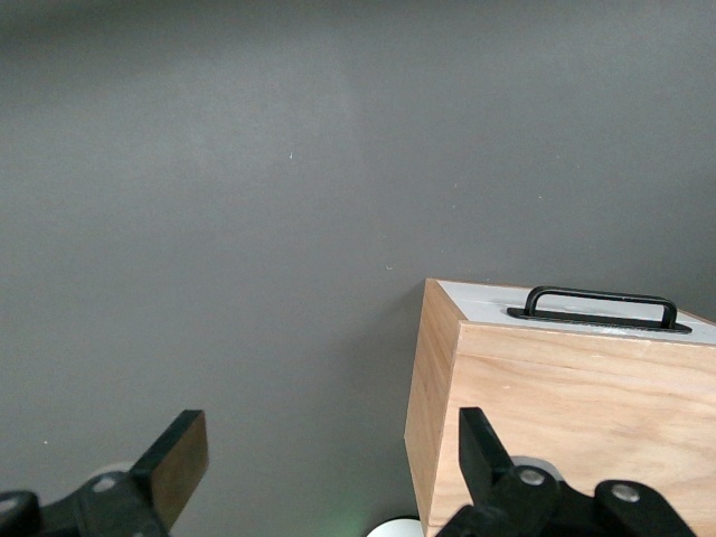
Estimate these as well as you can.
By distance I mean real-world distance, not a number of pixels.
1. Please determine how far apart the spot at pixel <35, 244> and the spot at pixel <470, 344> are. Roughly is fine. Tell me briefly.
Just about 60 cm.
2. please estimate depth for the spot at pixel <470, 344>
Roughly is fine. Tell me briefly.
42 cm from the camera.
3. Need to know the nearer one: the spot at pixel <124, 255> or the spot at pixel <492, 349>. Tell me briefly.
The spot at pixel <492, 349> is closer to the camera.
